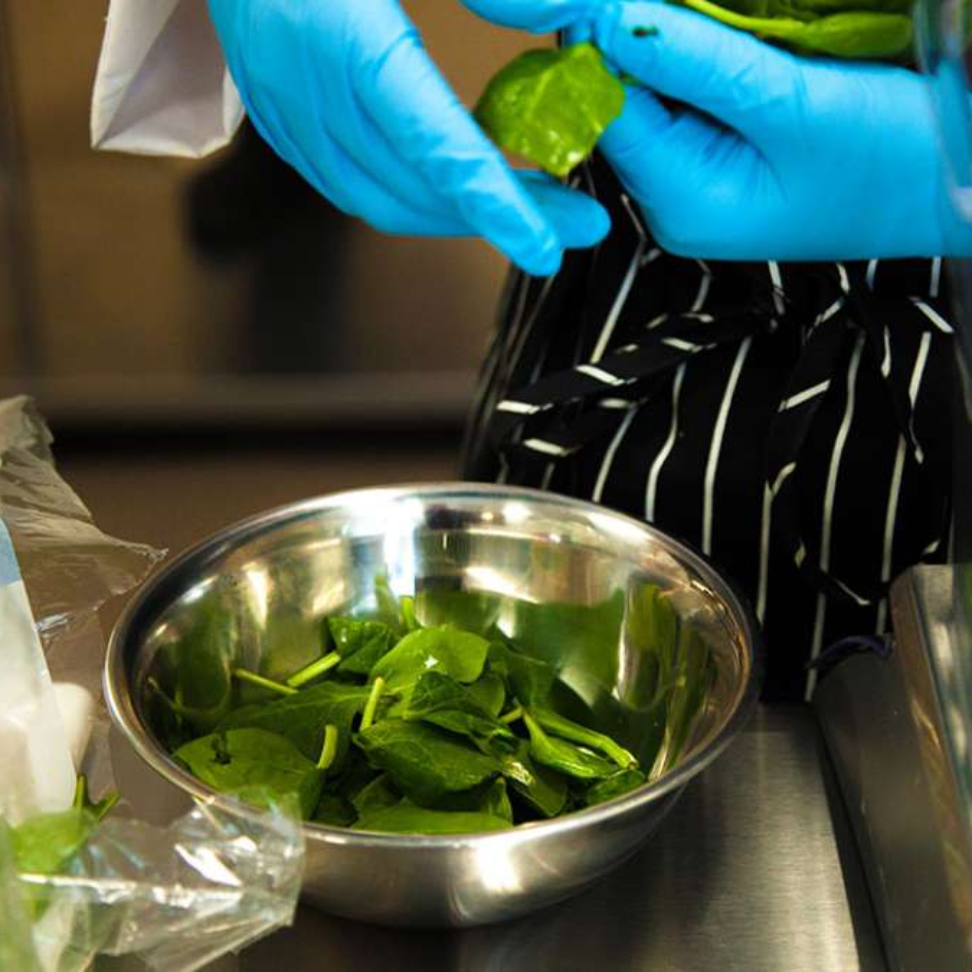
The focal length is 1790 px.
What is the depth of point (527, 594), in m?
0.798
